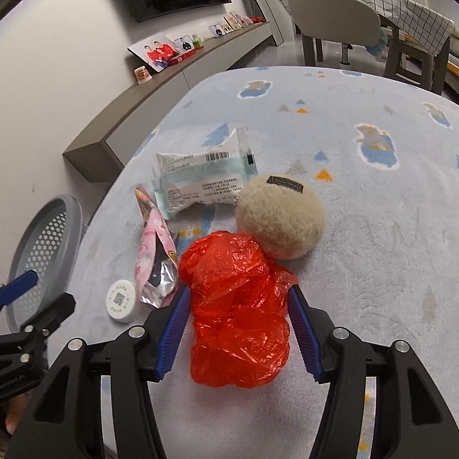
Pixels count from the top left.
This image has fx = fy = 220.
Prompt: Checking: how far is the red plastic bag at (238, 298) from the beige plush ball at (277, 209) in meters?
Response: 0.055

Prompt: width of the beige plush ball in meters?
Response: 0.061

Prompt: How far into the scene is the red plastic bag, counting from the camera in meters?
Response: 0.109

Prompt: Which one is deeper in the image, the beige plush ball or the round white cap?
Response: round white cap

